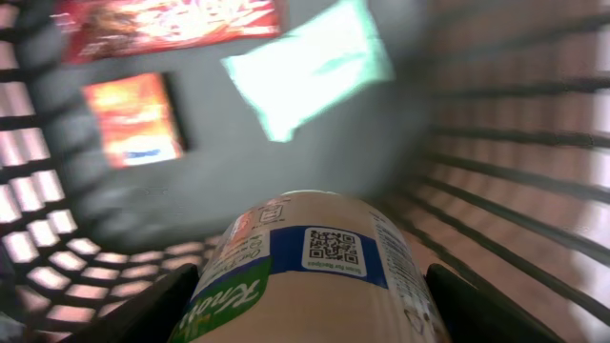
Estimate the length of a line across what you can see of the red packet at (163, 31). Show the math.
Real span ≈ 17.8 cm
Edge pixels: (63, 31), (280, 31)
Span in pixels = 280 - 63 = 217 px
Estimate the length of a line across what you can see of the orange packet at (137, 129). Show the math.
Real span ≈ 7.1 cm
Edge pixels: (122, 79), (148, 163)
Span in pixels = sqrt((148 - 122)^2 + (163 - 79)^2) = 88 px
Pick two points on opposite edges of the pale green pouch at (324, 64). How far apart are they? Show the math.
Real span ≈ 14.8 cm
Edge pixels: (249, 103), (379, 37)
Span in pixels = sqrt((379 - 249)^2 + (103 - 37)^2) = 146 px
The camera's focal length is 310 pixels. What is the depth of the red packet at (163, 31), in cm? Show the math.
Depth = focal length * real span / span in pixels = 310 * 17.8 / 217 = 25.4 cm
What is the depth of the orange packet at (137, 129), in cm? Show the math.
Depth = focal length * real span / span in pixels = 310 * 7.1 / 88 = 25.0 cm
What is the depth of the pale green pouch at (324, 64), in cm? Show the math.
Depth = focal length * real span / span in pixels = 310 * 14.8 / 146 = 31.4 cm
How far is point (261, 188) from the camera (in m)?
0.319
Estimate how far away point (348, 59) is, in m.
0.292
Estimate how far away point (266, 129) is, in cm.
30.8
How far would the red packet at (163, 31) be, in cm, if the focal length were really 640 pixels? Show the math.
Depth = focal length * real span / span in pixels = 640 * 17.8 / 217 = 52.5 cm
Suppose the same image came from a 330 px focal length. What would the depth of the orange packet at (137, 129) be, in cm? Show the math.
Depth = focal length * real span / span in pixels = 330 * 7.1 / 88 = 26.6 cm
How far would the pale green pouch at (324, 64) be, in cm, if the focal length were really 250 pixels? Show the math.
Depth = focal length * real span / span in pixels = 250 * 14.8 / 146 = 25.3 cm
